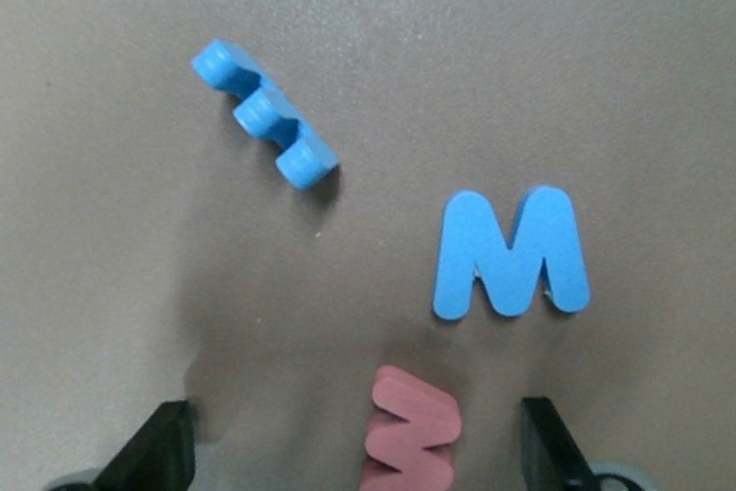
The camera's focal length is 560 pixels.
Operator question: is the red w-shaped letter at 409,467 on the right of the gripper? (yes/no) yes
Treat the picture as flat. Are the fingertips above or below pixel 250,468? The fingertips appear above pixel 250,468 in the picture.
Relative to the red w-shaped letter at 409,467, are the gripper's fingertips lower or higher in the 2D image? In the 2D image, the gripper's fingertips appear higher than the red w-shaped letter at 409,467.
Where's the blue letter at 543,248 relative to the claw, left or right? Looks like right.
